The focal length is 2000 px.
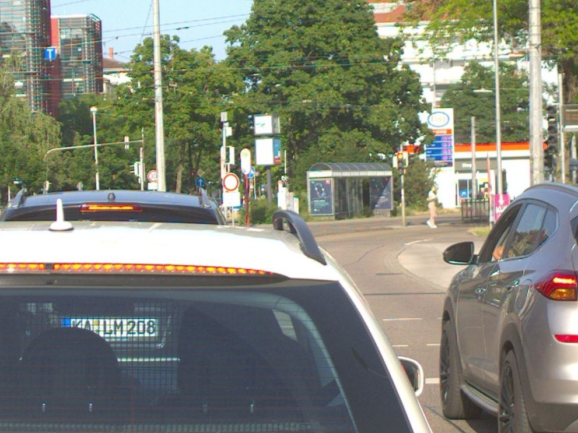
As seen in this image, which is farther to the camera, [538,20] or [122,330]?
[538,20]

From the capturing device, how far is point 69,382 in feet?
11.5

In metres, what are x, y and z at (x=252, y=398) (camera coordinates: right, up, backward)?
(-0.07, -0.33, -3.60)

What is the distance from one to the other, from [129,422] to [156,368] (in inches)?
7.2

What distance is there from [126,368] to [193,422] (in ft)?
0.59

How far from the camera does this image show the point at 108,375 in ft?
11.5

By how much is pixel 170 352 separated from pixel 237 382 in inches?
6.7

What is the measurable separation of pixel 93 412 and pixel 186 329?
1.18ft

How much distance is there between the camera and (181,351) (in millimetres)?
3473

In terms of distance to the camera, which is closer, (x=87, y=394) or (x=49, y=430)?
(x=49, y=430)

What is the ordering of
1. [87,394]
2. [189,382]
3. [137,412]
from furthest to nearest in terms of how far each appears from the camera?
[87,394], [189,382], [137,412]

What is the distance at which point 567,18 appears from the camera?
68798 millimetres

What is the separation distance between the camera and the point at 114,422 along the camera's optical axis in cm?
339

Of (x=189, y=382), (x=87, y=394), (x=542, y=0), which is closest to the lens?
(x=189, y=382)

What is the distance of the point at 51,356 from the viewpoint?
3441mm

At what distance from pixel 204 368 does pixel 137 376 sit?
13 cm

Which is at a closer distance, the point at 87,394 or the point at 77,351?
the point at 77,351

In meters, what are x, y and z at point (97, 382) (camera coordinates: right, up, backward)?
(-0.33, -0.28, -3.43)

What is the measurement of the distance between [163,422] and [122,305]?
15.5 inches

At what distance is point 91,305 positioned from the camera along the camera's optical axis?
364 centimetres

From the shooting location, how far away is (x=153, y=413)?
332 centimetres

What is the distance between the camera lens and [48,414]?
339 cm

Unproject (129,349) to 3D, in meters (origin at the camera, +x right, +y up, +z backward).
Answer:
(-0.27, -0.23, -3.43)
